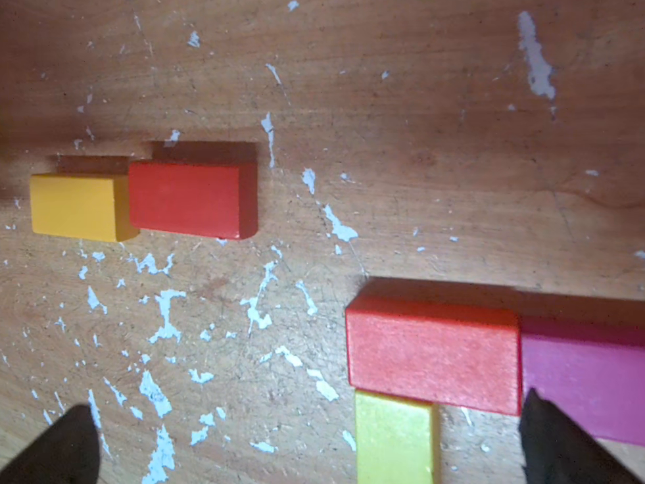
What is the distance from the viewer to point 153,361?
0.773ft

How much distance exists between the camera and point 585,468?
0.08 meters

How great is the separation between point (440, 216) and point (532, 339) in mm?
47

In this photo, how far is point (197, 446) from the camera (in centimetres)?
23.4

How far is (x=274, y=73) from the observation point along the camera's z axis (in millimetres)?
178

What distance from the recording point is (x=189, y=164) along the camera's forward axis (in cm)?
18.6

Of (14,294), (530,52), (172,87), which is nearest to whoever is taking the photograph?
(530,52)

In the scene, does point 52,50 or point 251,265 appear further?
point 52,50

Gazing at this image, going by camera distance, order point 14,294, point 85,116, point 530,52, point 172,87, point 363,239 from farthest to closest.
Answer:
1. point 14,294
2. point 85,116
3. point 172,87
4. point 363,239
5. point 530,52

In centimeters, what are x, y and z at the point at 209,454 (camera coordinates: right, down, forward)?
(-5.6, 9.5, 23.1)

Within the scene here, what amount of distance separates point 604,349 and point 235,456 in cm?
16.5

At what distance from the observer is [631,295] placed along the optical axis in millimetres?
146

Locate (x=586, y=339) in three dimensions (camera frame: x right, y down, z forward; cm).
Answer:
(8.0, 2.6, 14.2)

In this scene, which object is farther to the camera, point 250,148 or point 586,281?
point 250,148

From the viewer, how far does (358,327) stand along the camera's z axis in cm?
17.0

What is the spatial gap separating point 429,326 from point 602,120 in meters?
0.08

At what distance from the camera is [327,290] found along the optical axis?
0.19 m

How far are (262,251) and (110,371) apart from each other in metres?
0.12

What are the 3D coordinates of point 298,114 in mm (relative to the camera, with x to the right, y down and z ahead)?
(-10, -50, 177)

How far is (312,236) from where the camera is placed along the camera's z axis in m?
0.19

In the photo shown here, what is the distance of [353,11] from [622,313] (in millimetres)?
133

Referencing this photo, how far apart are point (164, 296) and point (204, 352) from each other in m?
0.03

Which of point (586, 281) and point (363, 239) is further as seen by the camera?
point (363, 239)
